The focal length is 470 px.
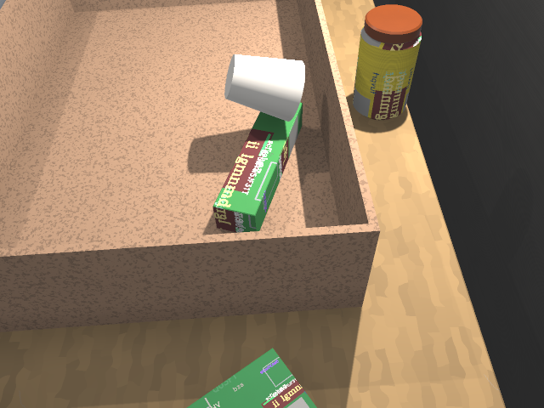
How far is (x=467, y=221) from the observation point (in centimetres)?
87.3

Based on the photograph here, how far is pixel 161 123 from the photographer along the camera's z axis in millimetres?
622

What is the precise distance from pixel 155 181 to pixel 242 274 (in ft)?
0.71

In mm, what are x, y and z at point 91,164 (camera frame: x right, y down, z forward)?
(-220, -48, 577)

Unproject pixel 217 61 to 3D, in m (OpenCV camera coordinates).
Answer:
(-0.082, -0.213, 0.710)

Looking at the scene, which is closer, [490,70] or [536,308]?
[536,308]

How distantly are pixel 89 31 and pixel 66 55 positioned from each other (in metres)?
0.07

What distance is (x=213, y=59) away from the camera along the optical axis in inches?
28.06

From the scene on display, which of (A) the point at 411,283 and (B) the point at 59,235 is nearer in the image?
(A) the point at 411,283

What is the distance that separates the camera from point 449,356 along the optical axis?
414 mm

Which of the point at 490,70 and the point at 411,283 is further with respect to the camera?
the point at 490,70

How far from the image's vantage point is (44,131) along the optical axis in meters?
0.62

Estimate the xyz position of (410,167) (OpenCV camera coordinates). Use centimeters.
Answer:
(16.4, -4.3, 56.0)

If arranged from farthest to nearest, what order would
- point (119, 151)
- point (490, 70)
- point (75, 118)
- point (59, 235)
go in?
point (490, 70) → point (75, 118) → point (119, 151) → point (59, 235)

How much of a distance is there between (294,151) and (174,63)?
262 mm

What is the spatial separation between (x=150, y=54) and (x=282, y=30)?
0.695 feet

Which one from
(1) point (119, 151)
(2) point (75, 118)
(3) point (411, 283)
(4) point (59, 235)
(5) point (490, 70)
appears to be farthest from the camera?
(5) point (490, 70)

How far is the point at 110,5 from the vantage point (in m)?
0.81

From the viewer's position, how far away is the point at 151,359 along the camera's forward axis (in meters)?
0.42

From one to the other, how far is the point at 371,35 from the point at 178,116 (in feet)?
0.88

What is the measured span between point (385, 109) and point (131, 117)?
333 millimetres

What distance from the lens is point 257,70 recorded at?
0.50m

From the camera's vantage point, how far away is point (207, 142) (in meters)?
0.60
